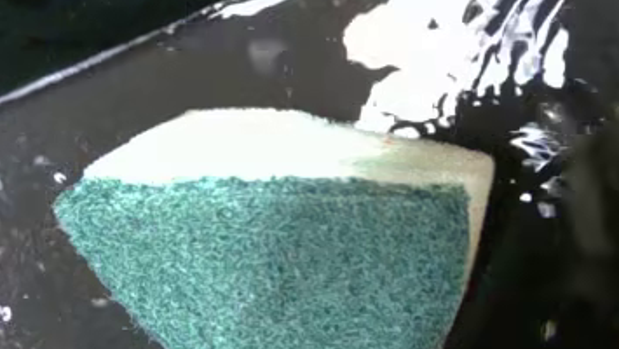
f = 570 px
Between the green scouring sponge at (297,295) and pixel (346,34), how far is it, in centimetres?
Somewhere around 4.7 centimetres.
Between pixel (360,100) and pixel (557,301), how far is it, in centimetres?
Somewhere around 4.4 centimetres.
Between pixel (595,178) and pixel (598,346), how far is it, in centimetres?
Somewhere around 2.5 centimetres.
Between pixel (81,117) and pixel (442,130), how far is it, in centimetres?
Somewhere around 6.7 centimetres.
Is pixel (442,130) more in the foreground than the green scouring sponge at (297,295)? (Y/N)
N
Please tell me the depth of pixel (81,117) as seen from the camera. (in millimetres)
108 millimetres from the camera.
